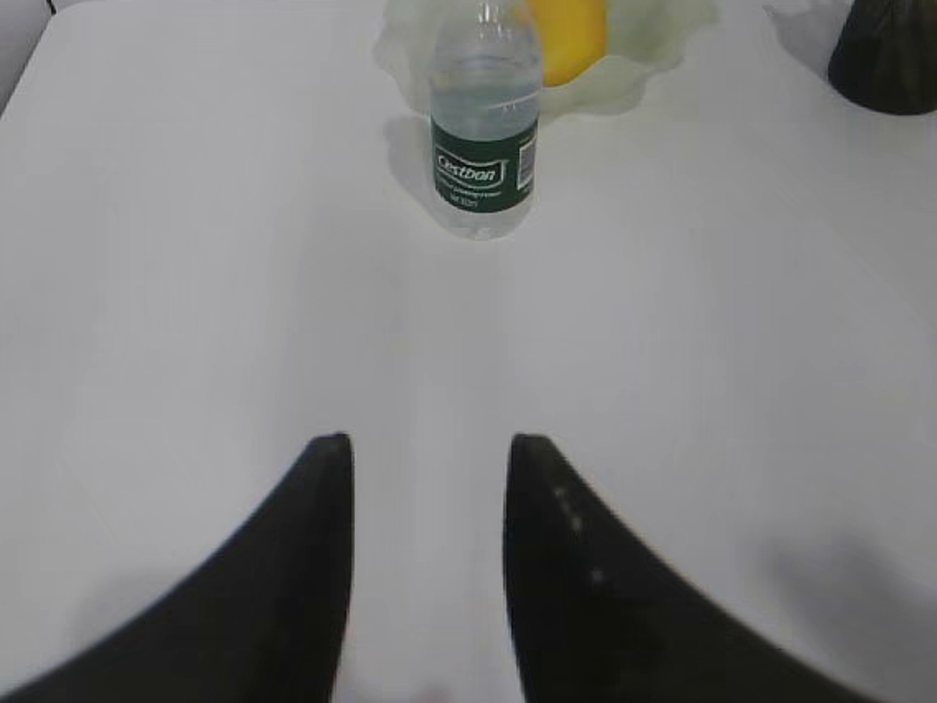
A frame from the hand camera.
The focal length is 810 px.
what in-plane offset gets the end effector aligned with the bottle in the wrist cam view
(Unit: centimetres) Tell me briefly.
3.4 cm right and 2.4 cm up, then it's aligned.

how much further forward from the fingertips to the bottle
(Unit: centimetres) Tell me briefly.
30.6 cm from the fingertips.

